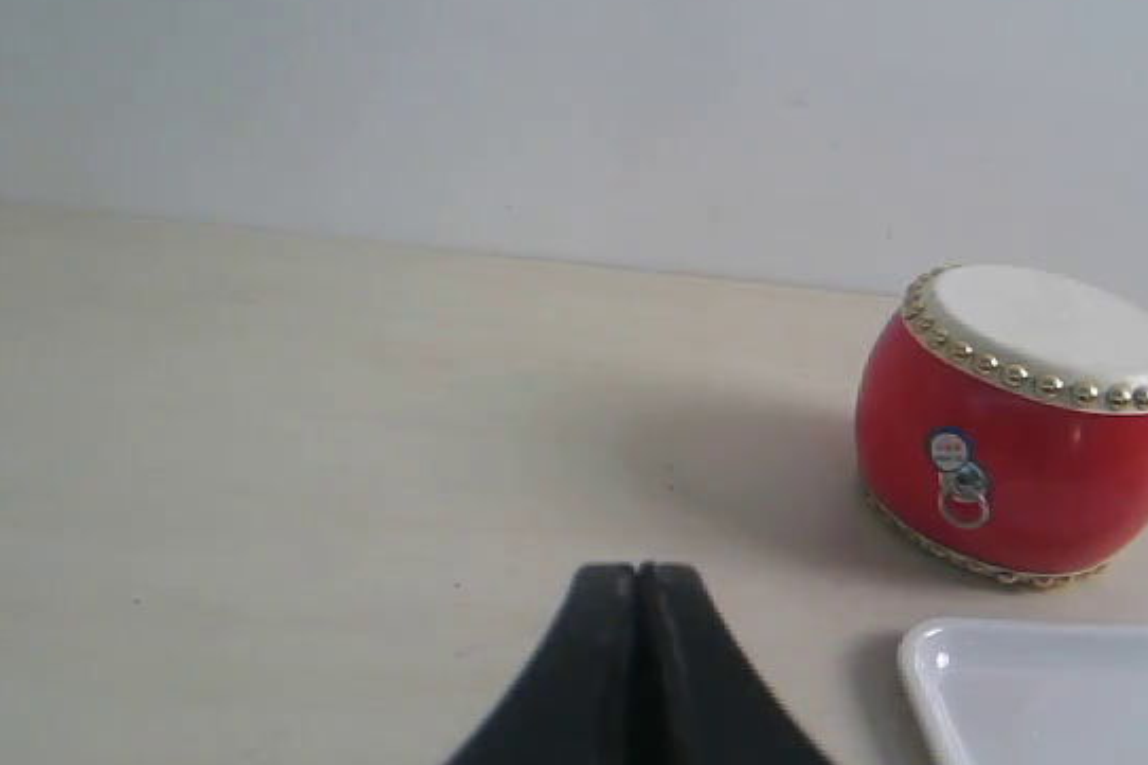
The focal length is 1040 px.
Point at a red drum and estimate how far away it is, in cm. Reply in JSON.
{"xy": [1024, 407], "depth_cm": 44.2}
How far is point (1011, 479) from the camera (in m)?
0.451
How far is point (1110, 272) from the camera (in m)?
0.756
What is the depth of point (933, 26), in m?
0.655
